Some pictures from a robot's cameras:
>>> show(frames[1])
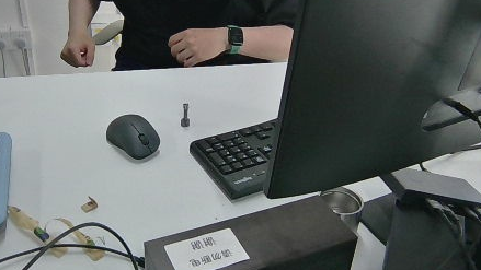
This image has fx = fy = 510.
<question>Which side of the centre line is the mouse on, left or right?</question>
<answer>Left</answer>
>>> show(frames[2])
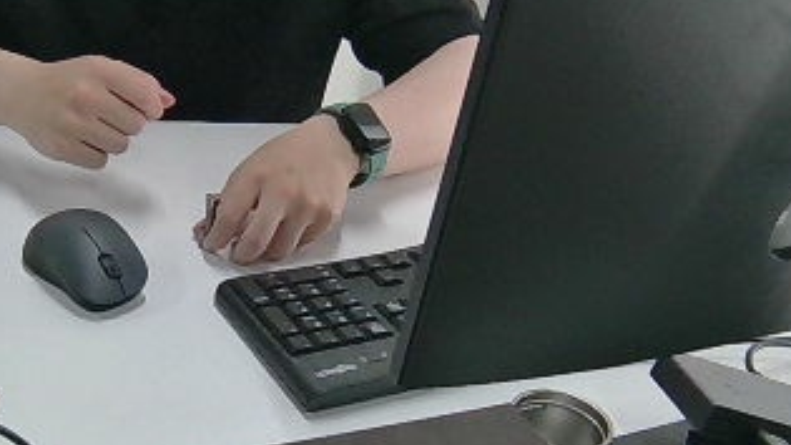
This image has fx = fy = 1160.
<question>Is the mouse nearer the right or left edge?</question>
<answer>Left</answer>
